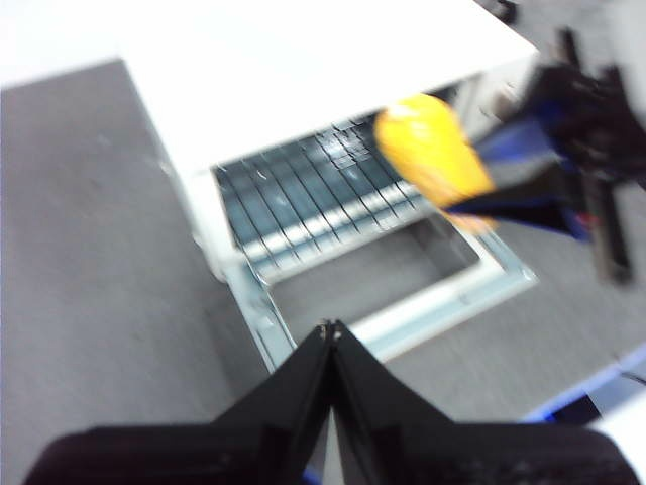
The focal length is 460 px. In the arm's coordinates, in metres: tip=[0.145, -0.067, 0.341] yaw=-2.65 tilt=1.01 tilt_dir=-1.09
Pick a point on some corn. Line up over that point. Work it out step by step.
Corn: pixel (434, 156)
Going straight down, the gripper lands: below the image
Error right in the image ≈ 0.083 m
Error up in the image ≈ 0.221 m
Image right, in the arm's axes = (cos(yaw), sin(yaw)) = (cos(-2.65), sin(-2.65)) = (-0.882, -0.472)
Image up, in the arm's axes = (-sin(yaw), cos(yaw)) = (0.472, -0.882)
Move = error right × image right + error up × image up = 0.083 × (-0.882, -0.472) + 0.221 × (0.472, -0.882) = (0.031, -0.234) m
New position = tip + move = (0.145, -0.067) + (0.031, -0.234) = (0.176, -0.301) m
Distance to move = √(0.031² + (-0.234)²) = 0.236 m
Lined up to begin with (within 0.02 m)? 0.236 ≥ 0.02, so no
